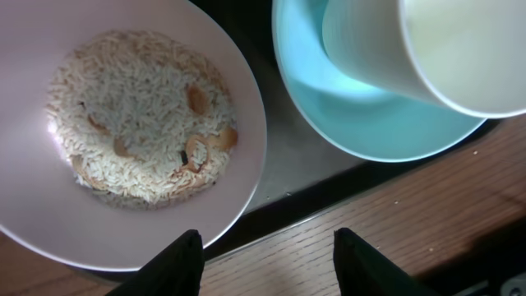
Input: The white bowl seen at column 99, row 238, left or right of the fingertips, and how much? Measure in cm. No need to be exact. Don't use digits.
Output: left: eight centimetres
